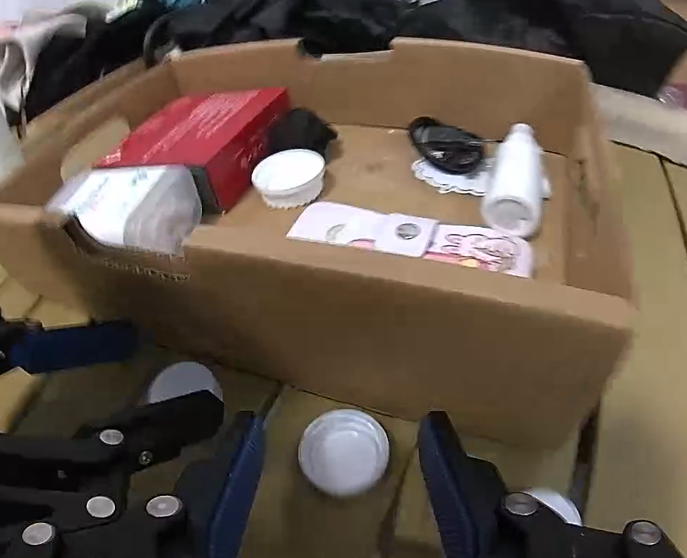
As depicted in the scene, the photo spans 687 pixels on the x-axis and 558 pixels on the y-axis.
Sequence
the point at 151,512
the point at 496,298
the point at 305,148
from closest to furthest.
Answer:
the point at 151,512 → the point at 496,298 → the point at 305,148

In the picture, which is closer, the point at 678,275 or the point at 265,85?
the point at 678,275

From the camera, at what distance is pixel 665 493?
0.353ft

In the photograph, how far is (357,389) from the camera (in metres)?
0.138

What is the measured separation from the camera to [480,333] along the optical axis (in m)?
0.096

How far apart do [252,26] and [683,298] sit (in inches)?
20.35

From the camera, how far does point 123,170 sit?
8.56 inches

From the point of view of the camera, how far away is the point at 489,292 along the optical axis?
0.089m

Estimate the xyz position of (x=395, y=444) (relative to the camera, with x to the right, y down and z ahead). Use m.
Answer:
(0.018, 0.055, 0.139)

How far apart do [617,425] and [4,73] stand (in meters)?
0.864

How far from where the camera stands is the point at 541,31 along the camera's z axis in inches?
10.98

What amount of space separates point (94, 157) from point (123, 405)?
0.626 feet

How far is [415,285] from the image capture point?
0.094 meters

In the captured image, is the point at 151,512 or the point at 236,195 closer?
the point at 151,512

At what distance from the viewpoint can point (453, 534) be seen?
0.253ft

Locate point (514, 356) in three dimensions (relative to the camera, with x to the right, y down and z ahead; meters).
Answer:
(0.040, 0.018, 0.097)

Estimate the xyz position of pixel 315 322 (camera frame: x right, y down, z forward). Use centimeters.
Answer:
(-0.8, 1.2, 11.9)

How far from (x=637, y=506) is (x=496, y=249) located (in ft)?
0.365

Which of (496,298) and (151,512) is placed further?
(496,298)

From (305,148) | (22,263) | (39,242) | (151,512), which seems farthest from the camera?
(305,148)

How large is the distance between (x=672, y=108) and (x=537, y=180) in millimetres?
213

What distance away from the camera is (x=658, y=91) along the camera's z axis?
26.3 cm

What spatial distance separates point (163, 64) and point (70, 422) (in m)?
0.275
